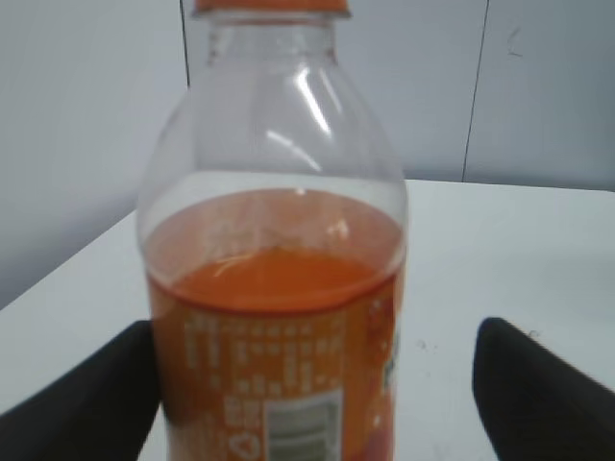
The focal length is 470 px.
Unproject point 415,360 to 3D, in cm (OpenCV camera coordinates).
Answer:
(7.4, 10.1, 32.7)

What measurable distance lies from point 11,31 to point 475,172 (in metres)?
0.580

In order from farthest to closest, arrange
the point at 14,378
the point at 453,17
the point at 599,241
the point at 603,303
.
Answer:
the point at 453,17 → the point at 599,241 → the point at 603,303 → the point at 14,378

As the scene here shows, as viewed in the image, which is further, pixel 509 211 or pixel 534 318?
pixel 509 211

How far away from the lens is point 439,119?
2.206 feet

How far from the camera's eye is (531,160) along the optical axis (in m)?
0.670

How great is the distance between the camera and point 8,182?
0.408 m

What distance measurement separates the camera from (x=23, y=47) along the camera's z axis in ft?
1.377

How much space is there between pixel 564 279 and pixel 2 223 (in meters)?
0.490

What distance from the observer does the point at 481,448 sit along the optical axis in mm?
262

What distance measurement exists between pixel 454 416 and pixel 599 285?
0.721 ft

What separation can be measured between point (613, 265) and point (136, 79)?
0.552m

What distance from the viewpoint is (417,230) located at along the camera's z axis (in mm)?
514

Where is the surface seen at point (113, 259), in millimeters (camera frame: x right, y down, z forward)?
(-179, 42, 439)

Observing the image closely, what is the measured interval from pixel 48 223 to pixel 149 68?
0.246m

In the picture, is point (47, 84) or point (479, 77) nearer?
point (47, 84)

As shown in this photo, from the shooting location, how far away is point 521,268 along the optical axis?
1.447ft

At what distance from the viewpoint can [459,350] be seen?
1.106 feet

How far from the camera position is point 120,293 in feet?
1.271

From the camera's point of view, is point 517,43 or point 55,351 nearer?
point 55,351

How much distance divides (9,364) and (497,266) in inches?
15.77

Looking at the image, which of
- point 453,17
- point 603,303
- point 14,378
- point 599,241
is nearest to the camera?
point 14,378

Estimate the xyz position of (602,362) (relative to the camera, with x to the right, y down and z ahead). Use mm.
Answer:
(200, 100, 323)
